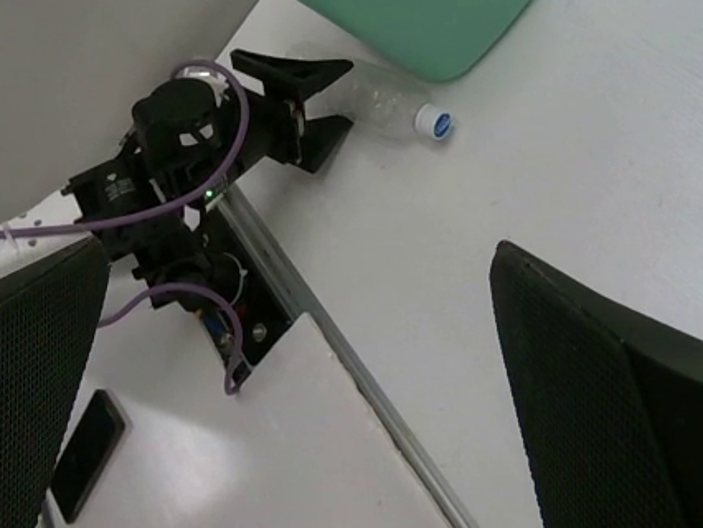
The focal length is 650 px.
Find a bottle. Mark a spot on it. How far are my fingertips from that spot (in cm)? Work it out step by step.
Where the fingertips would meet: at (298, 247), depth ≈ 14.9 cm
Bottle: at (378, 98), depth ≈ 68.6 cm
Forward = object depth - fingertip depth = 68.6 - 14.9 = 53.7 cm
Right of the fingertips ≈ 6.3 cm
Down from the fingertips ≈ -9.8 cm
Total distance = √(forward² + right² + down²) = √(53.7² + 6.3² + (-9.8)²) = 54.9 cm
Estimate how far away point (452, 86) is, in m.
0.655
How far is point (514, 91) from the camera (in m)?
0.613
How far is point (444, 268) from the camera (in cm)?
61.1
